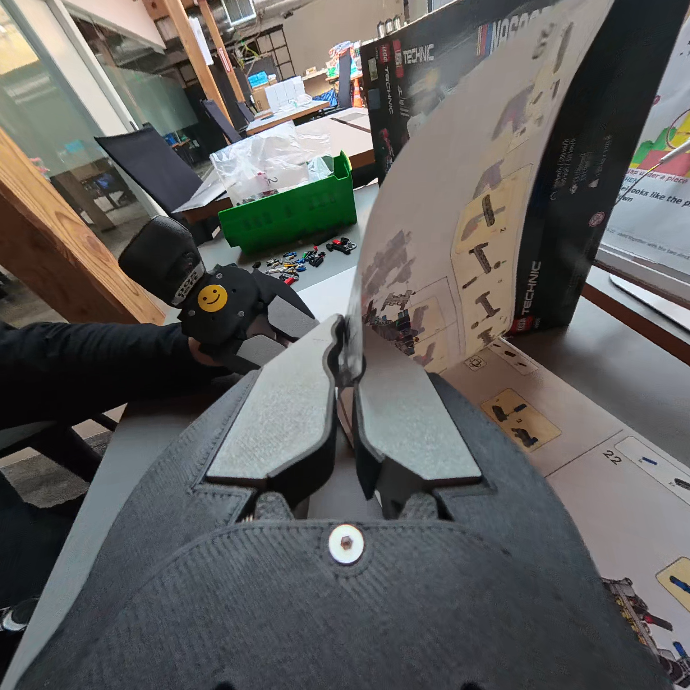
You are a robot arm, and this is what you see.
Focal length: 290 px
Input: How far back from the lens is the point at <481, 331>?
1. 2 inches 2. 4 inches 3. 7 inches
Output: 3. 7 inches
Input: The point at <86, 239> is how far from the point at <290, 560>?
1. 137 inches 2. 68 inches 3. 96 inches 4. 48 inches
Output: 4. 48 inches
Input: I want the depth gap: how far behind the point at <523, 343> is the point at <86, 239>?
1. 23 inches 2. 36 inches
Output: 1. 23 inches
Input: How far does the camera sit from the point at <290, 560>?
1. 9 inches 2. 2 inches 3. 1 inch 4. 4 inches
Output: 2. 2 inches
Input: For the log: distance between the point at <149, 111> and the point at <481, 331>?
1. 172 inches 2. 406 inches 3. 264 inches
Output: 3. 264 inches
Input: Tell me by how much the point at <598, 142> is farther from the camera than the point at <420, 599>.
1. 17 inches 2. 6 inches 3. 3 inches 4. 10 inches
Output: 2. 6 inches
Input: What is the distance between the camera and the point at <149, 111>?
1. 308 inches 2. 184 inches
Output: 2. 184 inches
